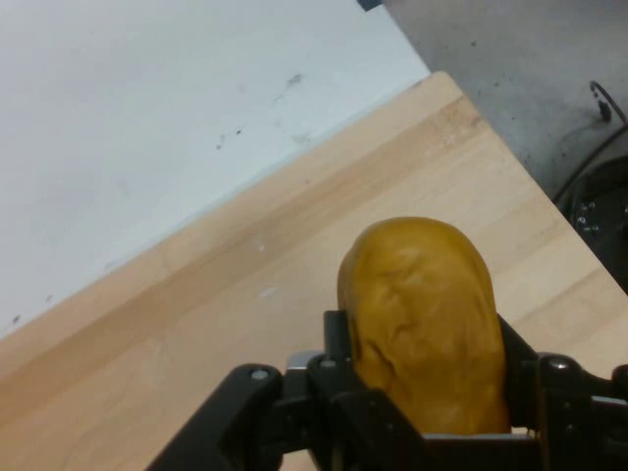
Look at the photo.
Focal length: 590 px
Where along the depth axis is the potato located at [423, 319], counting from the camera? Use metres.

0.150m

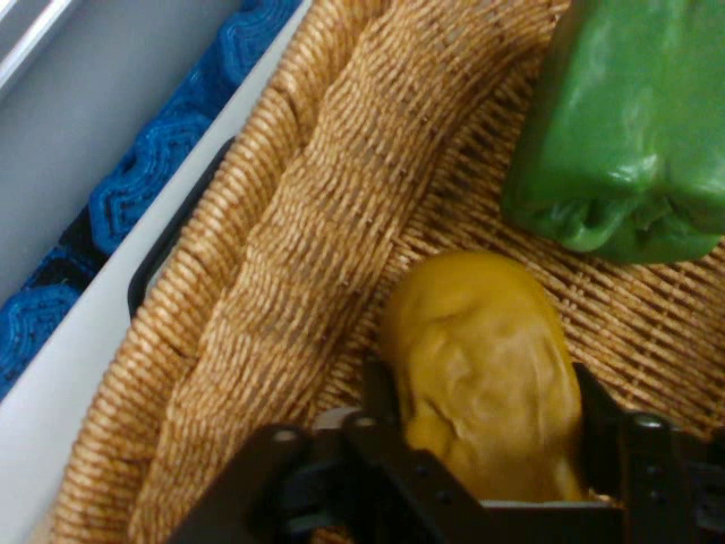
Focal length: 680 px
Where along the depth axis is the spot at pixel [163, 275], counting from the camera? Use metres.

0.163m

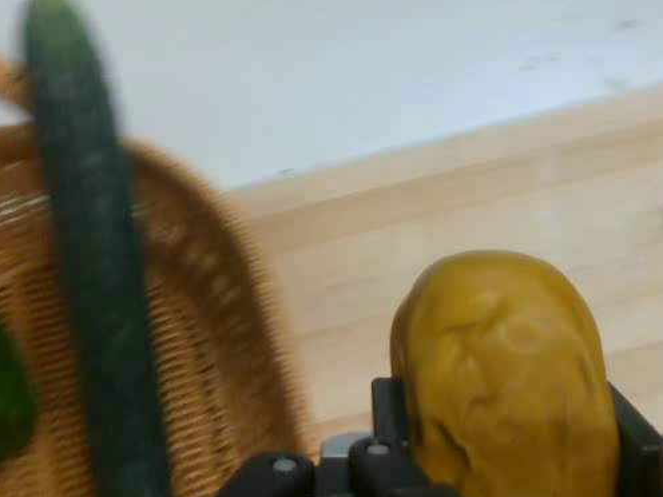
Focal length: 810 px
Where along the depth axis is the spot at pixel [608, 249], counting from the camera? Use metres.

0.426m

